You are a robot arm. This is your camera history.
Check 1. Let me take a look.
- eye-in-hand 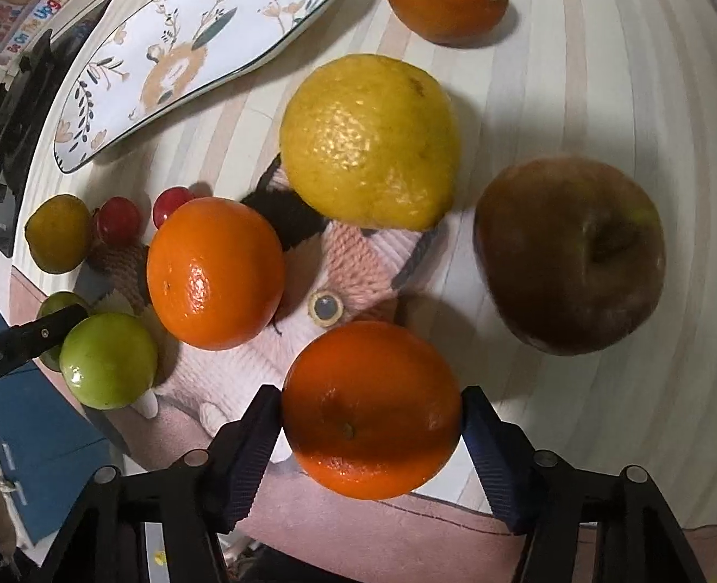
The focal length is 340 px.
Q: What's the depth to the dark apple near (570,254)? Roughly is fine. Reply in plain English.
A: Estimated at 7 centimetres.
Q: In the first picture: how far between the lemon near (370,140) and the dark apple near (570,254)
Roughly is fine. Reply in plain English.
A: Estimated: 6 centimetres.
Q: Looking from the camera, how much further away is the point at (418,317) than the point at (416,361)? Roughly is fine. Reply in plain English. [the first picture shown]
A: The point at (418,317) sits 4 centimetres further back.
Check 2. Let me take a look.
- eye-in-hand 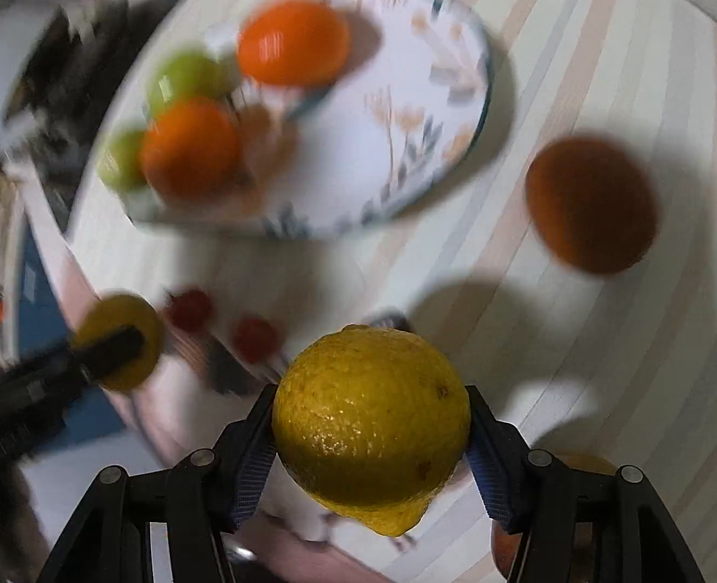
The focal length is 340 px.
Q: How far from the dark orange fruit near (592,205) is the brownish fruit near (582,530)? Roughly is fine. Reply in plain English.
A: Around 11 centimetres, point to point.
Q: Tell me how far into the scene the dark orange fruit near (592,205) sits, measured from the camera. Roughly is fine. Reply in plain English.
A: 9 centimetres, roughly.
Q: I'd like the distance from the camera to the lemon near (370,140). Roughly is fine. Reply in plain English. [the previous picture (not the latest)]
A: It's roughly 8 centimetres from the lens.
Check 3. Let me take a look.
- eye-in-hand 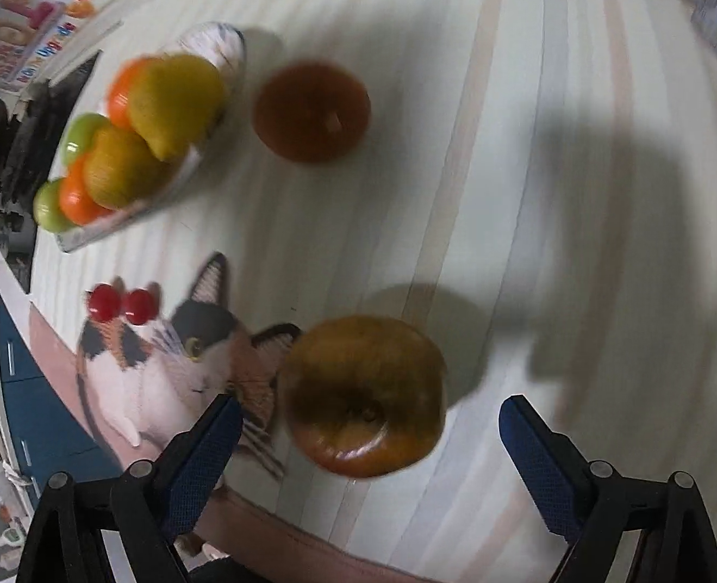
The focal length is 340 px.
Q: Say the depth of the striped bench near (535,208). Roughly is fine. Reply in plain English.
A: Estimated at 14 centimetres.
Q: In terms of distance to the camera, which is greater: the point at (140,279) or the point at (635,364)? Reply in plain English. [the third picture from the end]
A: The more distant is the point at (140,279).
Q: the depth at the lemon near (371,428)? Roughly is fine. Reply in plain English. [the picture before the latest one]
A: It's about 7 centimetres away.
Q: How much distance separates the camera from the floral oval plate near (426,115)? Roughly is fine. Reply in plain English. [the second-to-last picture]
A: The camera is 14 centimetres from the floral oval plate near (426,115).
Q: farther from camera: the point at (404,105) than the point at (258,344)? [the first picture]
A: no
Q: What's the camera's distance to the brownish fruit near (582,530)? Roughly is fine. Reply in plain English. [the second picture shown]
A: That's 7 centimetres.
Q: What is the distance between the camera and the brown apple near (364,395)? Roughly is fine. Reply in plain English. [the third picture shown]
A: About 10 centimetres from the camera.
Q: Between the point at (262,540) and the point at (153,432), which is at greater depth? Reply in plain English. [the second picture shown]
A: the point at (153,432)
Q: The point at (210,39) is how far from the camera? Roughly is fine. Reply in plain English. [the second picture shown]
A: I'd say 22 centimetres.
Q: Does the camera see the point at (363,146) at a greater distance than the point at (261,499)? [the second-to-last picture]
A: no
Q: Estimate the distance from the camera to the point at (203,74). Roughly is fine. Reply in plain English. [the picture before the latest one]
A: The camera is 16 centimetres from the point at (203,74).
